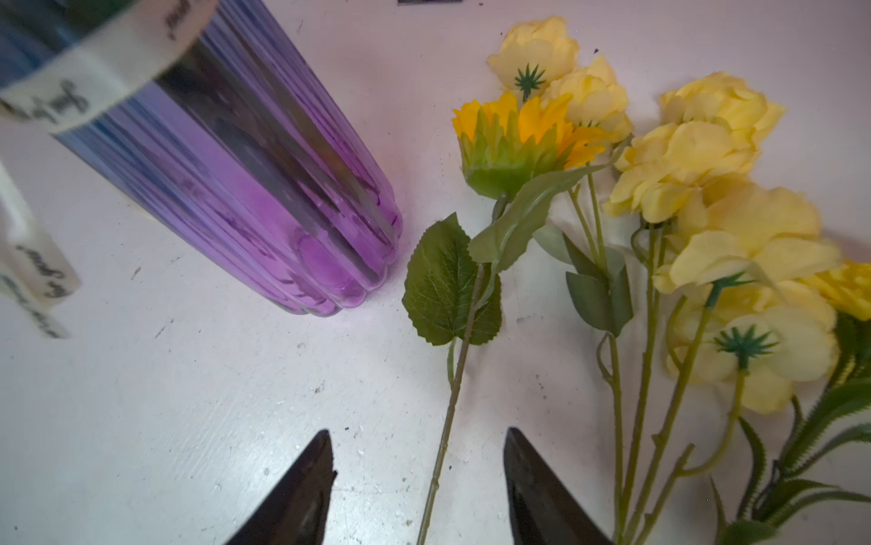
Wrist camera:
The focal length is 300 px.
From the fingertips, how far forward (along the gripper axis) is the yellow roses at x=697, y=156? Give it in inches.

Looks like 4.5 inches.

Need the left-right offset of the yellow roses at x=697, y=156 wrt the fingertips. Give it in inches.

About 5.8 inches right.

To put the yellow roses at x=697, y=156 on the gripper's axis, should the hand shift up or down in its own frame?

Move up.

